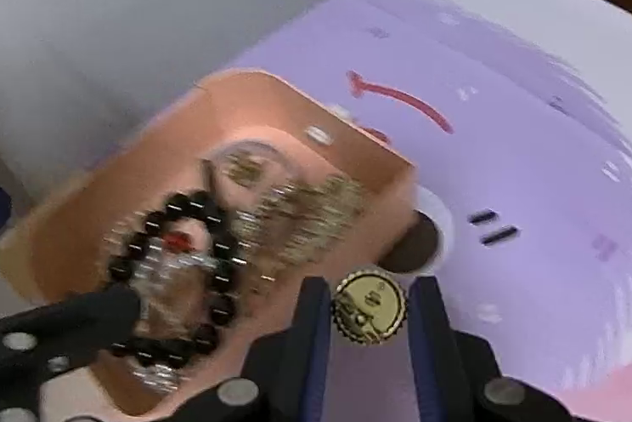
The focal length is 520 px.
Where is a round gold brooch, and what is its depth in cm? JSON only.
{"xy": [368, 307], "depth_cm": 12.9}
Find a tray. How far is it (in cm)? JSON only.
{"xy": [229, 99], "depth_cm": 30.0}
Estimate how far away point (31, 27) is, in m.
0.661
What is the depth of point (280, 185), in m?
0.267
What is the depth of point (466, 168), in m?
0.304
